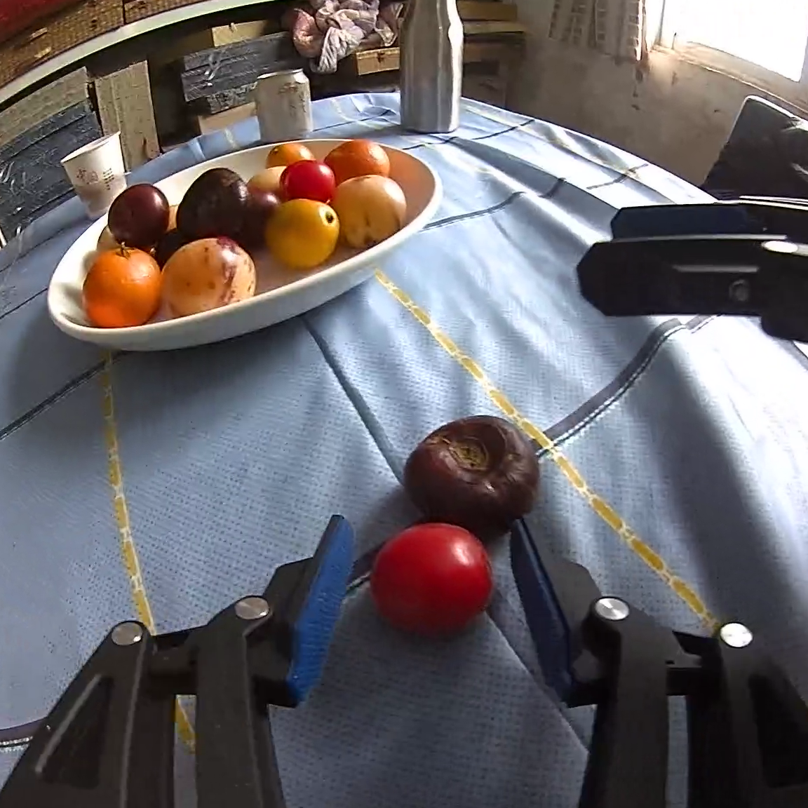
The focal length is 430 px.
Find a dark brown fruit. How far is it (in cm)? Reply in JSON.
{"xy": [472, 475], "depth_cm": 12.9}
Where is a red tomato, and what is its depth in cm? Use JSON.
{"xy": [431, 578], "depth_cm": 10.2}
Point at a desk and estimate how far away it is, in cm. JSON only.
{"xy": [226, 450], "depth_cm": 15.5}
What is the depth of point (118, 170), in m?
0.313
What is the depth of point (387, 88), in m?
1.102
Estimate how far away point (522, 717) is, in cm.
9.8
